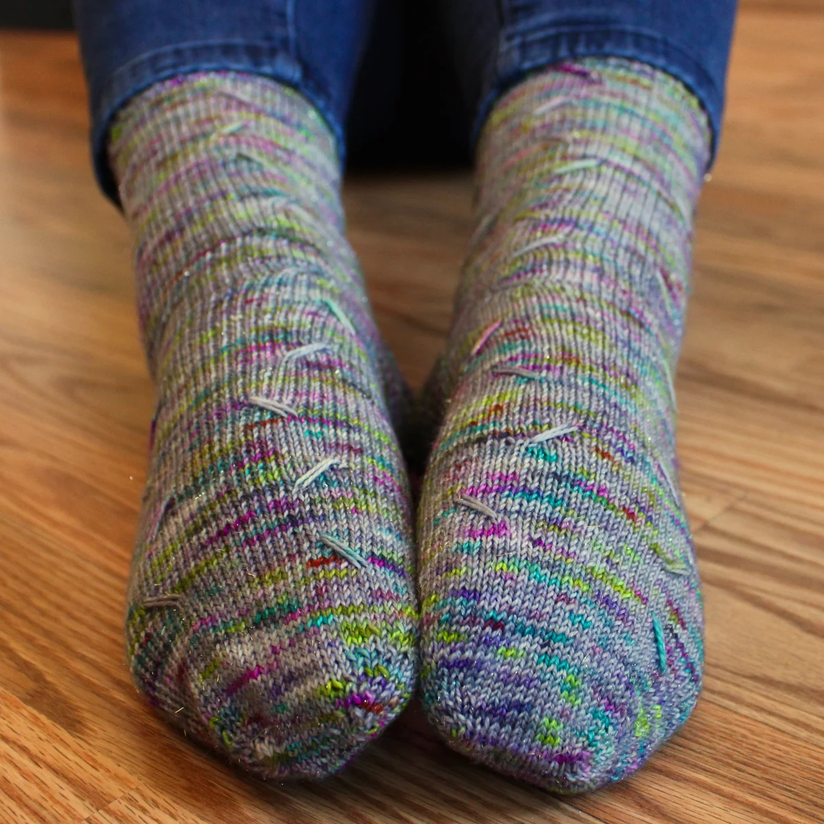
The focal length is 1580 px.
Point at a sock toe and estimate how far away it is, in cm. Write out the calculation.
Pixel: (280, 665)
Edges: (132, 667), (413, 662)
Apparent span = sqrt((413 - 132)^2 + (667 - 662)^2) = 281 px
Physical span: about 9.3 cm
Depth = focal length * physical span / apparent span = 1580 * 9.3 / 281 = 52.3 cm
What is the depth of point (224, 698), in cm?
52.7
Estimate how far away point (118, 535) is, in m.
0.661
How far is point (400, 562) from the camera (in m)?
0.547
